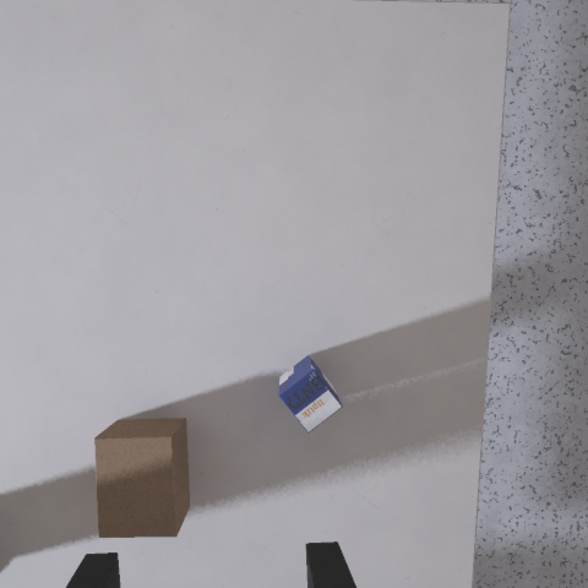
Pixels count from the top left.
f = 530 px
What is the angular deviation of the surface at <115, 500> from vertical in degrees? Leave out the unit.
90
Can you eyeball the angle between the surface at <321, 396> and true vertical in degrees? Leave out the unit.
90
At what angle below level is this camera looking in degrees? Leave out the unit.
89
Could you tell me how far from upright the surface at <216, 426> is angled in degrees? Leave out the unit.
90
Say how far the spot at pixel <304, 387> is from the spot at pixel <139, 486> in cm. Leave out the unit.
16.4
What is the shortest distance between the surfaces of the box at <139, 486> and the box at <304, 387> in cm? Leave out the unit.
9.6
